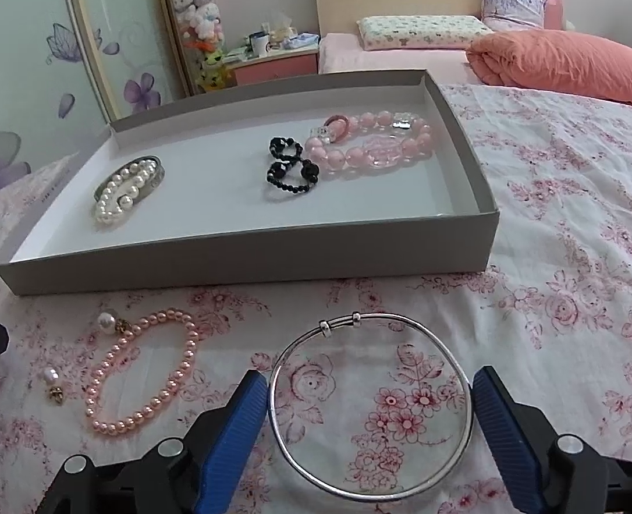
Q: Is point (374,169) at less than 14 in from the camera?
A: Yes
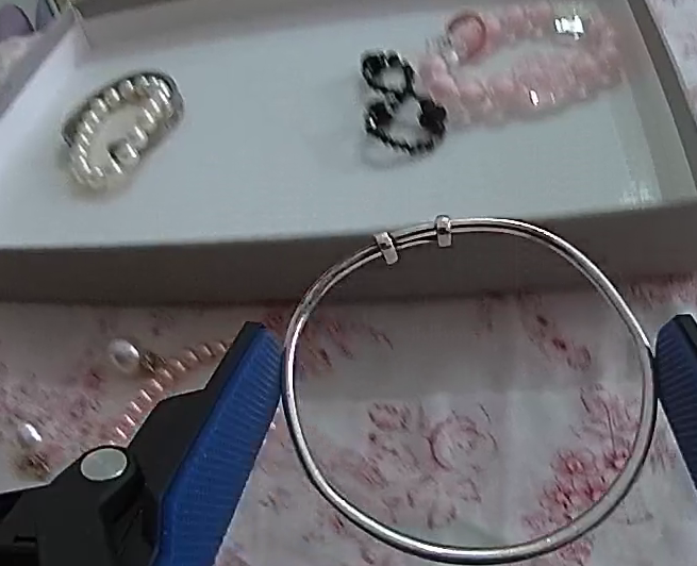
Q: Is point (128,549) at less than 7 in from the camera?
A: Yes
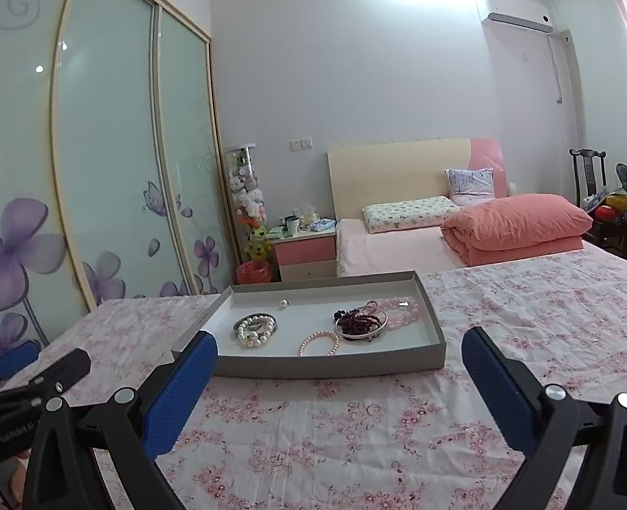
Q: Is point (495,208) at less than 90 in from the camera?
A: Yes
